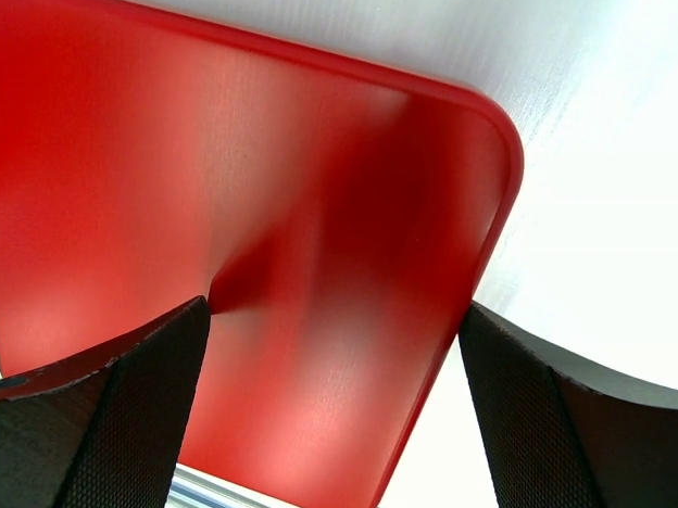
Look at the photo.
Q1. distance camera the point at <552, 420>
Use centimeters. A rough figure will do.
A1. 9

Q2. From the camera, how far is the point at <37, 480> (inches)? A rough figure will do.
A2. 3

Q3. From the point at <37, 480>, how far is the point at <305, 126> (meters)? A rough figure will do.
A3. 0.10

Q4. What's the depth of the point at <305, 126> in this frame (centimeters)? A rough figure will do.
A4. 12

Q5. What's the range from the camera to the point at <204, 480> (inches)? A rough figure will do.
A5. 12

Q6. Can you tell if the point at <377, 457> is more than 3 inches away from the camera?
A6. yes

